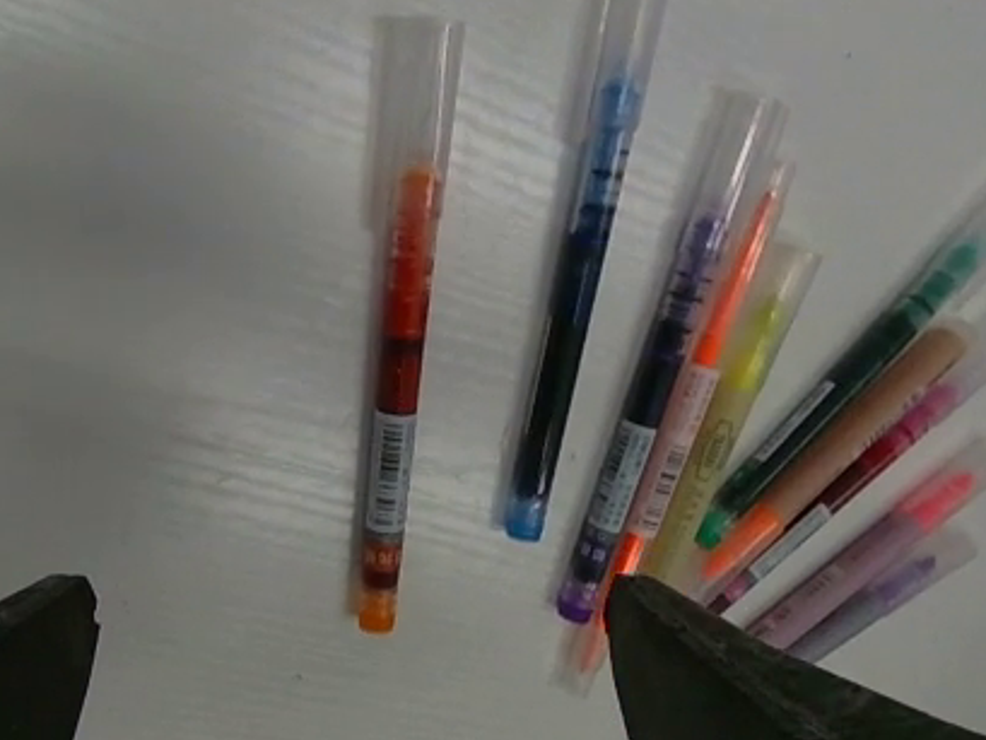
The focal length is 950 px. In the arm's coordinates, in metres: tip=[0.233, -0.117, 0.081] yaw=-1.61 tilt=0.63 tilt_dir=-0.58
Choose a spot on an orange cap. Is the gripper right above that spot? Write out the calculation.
Orange cap: pixel (374, 611)
Spot straight below the gripper: (244, 453)
Error right in the picture ≈ 0.030 m
Error up in the picture ≈ -0.044 m
Picture right, in the arm's axes = (cos(yaw), sin(yaw)) = (cos(-1.61), sin(-1.61)) = (-0.039, -0.999)
Picture up, in the arm's axes = (-sin(yaw), cos(yaw)) = (0.999, -0.039)
Move = error right · picture right + error up · picture up = 0.030 · (-0.039, -0.999) + (-0.044) · (0.999, -0.039) = (-0.045, -0.028) m
Target = tip + move = (0.233, -0.117) + (-0.045, -0.028) = (0.188, -0.145) m
Distance to move = √((-0.045)² + (-0.028)²) = 0.053 m
Lined up (within 0.02 m)? 0.053 ≥ 0.02, so no
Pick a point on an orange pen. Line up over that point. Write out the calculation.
Orange pen: pixel (396, 367)
Spot straight below the gripper: (244, 453)
Error right in the picture ≈ 0.034 m
Error up in the picture ≈ 0.018 m
Picture right, in the arm's axes = (cos(yaw), sin(yaw)) = (cos(-1.61), sin(-1.61)) = (-0.039, -0.999)
Picture up, in the arm's axes = (-sin(yaw), cos(yaw)) = (0.999, -0.039)
Move = error right · picture right + error up · picture up = 0.034 · (-0.039, -0.999) + 0.018 · (0.999, -0.039) = (0.017, -0.035) m
Target = tip + move = (0.233, -0.117) + (0.017, -0.035) = (0.250, -0.152) m
Distance to move = √(0.017² + (-0.035)²) = 0.039 m
Lined up before the move (within 0.02 m)? 0.039 ≥ 0.02, so no
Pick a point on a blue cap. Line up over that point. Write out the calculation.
Blue cap: pixel (524, 519)
Spot straight below the gripper: (244, 453)
Error right in the picture ≈ 0.071 m
Error up in the picture ≈ -0.025 m
Picture right, in the arm's axes = (cos(yaw), sin(yaw)) = (cos(-1.61), sin(-1.61)) = (-0.039, -0.999)
Picture up, in the arm's axes = (-sin(yaw), cos(yaw)) = (0.999, -0.039)
Move = error right · picture right + error up · picture up = 0.071 · (-0.039, -0.999) + (-0.025) · (0.999, -0.039) = (-0.028, -0.070) m
Target = tip + move = (0.233, -0.117) + (-0.028, -0.070) = (0.205, -0.187) m
Distance to move = √((-0.028)² + (-0.070)²) = 0.075 m
Lined up before the move (within 0.02 m)? 0.075 ≥ 0.02, so no
